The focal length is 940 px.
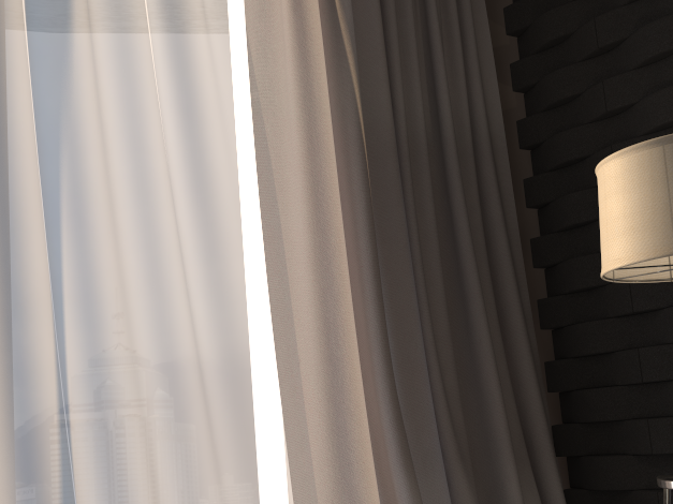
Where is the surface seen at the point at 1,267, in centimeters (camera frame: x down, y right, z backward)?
(3, -72, -212)

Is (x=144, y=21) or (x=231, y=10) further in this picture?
(x=231, y=10)

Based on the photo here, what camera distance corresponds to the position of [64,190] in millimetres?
2251

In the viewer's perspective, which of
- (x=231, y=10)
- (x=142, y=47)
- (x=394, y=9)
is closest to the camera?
(x=142, y=47)

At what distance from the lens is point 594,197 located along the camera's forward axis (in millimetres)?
2789

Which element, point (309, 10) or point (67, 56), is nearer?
point (67, 56)

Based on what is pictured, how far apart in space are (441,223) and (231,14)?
90 centimetres

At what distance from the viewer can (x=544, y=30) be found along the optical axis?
2.97 m

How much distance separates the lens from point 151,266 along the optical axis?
7.62 feet

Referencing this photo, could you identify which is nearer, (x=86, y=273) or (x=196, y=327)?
(x=86, y=273)

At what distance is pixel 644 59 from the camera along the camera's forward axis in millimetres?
2607

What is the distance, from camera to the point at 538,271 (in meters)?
3.11

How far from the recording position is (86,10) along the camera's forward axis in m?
2.32

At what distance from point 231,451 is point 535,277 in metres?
1.24

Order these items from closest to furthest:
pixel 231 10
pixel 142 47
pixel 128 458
pixel 128 458
pixel 142 47
pixel 231 10

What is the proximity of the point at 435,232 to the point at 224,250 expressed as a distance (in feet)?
2.34

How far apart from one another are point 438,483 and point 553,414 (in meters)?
0.62

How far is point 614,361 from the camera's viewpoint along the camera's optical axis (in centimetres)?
272

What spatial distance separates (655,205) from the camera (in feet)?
5.58

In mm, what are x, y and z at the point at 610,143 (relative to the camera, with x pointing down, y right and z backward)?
(-327, 819, -2767)

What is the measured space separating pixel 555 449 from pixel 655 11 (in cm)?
135

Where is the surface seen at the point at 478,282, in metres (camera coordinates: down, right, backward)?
(0.09, 0.43, -2.83)

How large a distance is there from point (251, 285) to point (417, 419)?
0.60 meters
